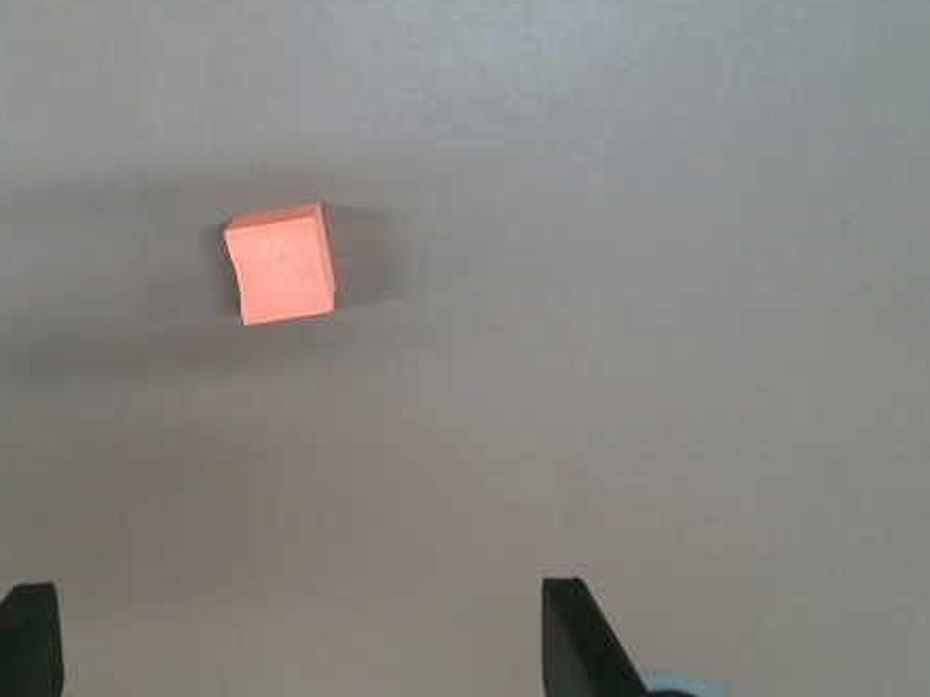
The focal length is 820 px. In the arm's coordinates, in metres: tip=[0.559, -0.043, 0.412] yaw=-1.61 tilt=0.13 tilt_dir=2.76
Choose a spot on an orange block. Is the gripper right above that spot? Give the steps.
Orange block: pixel (277, 248)
Going straight down, the gripper lands at: (360, 238)
Offset right in the picture ~ -0.050 m
Offset up in the picture ~ 0.004 m
Picture right, in the arm's axes = (cos(yaw), sin(yaw)) = (cos(-1.61), sin(-1.61)) = (-0.039, -0.999)
Picture up, in the arm's axes = (-sin(yaw), cos(yaw)) = (0.999, -0.039)
Move = offset right * picture right + offset up * picture up = -0.050 * (-0.039, -0.999) + 0.004 * (0.999, -0.039) = (0.006, 0.050) m
New position = tip + move = (0.559, -0.043) + (0.006, 0.050) = (0.565, 0.007) m
Length of the move = sqrt(0.006**2 + 0.050**2) = 0.050 m
Lined up (within 0.02 m)? 0.050 >= 0.02, so no
